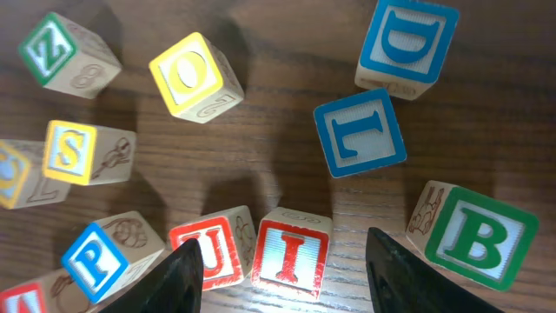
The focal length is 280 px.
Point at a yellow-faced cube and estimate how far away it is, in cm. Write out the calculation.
Pixel: (89, 150)
Edges: (84, 184), (93, 125)
Span in the image = √((93 − 84)² + (184 − 125)²) = 60 px
Real span ≈ 3.0 cm
Depth = focal length × real span ÷ span in the image = 280 × 3.0 ÷ 60 = 14.0 cm
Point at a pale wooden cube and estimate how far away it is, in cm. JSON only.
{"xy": [74, 65], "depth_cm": 14.8}
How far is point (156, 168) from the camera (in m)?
0.165
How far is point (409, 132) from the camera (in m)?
0.136
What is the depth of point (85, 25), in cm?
17.9
